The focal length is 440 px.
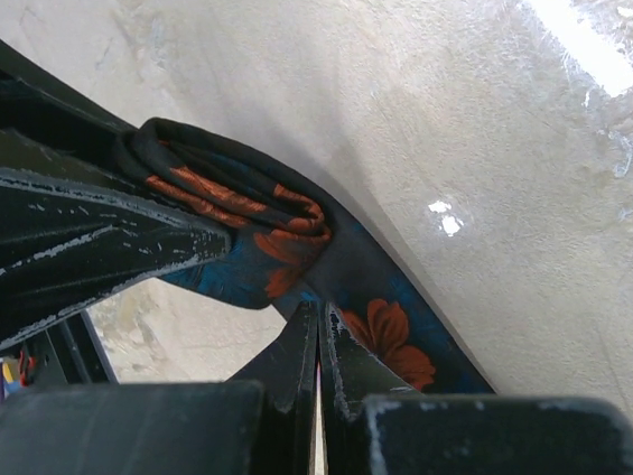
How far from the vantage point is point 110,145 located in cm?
13.0

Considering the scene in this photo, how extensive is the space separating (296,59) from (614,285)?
14.0 centimetres

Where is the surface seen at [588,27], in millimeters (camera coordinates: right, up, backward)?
(75, 58, -122)

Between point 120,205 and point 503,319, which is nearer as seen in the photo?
point 120,205

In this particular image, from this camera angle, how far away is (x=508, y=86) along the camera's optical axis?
0.443 feet

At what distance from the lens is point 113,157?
125 mm

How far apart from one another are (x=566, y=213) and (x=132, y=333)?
249 mm

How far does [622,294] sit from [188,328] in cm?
19.9

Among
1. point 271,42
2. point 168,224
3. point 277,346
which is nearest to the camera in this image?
point 277,346

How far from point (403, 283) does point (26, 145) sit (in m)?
0.116

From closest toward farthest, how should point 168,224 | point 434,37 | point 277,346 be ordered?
point 277,346
point 168,224
point 434,37

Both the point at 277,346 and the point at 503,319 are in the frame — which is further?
the point at 503,319

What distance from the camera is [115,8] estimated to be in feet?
0.838

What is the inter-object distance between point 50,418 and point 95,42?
296 millimetres

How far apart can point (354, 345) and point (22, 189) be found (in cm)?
8.4

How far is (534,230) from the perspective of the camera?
5.24 inches

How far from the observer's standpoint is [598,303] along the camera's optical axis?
4.88 inches

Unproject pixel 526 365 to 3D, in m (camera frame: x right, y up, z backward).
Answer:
(0.067, -0.041, -0.137)

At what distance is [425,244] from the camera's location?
6.09 inches

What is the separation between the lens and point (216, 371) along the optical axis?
0.229 m

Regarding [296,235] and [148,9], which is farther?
[148,9]

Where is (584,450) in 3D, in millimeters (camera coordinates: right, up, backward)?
(19, -15, -30)

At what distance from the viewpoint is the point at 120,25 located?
255mm
